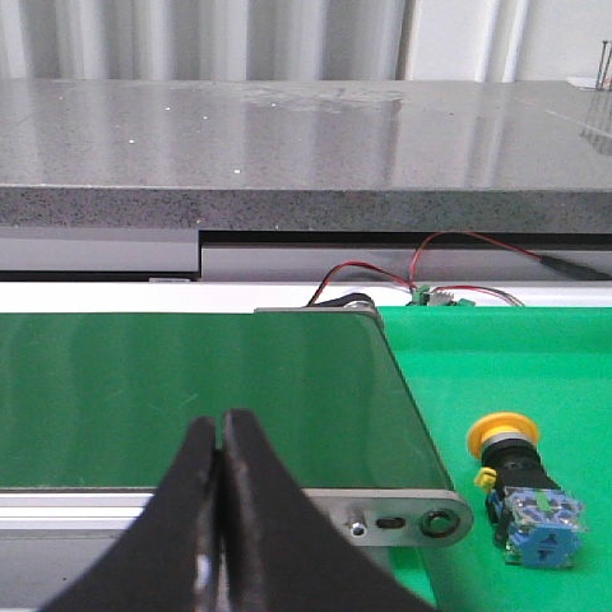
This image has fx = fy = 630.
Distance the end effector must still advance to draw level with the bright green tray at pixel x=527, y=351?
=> 32.8 cm.
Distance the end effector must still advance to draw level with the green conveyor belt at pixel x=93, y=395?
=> 17.9 cm.
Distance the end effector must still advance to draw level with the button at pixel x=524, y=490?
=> 15.8 cm.
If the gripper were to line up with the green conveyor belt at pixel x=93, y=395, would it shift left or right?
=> Left, as far as I can tell.
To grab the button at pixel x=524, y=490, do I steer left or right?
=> Easy: right.
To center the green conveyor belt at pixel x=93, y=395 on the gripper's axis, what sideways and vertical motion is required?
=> You'd move 6.5 cm left and 8.9 cm down.
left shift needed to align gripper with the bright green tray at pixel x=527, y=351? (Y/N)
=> N
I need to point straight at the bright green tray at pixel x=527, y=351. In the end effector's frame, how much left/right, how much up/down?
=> Shift 22.6 cm right and 13.5 cm down.
